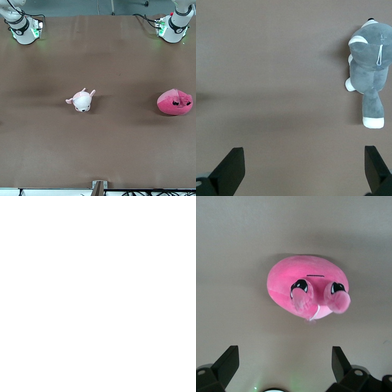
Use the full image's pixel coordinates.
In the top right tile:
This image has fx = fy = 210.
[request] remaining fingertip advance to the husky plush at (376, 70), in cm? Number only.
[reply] 33.6
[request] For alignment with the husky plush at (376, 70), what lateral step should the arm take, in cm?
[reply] 15.5 to the right
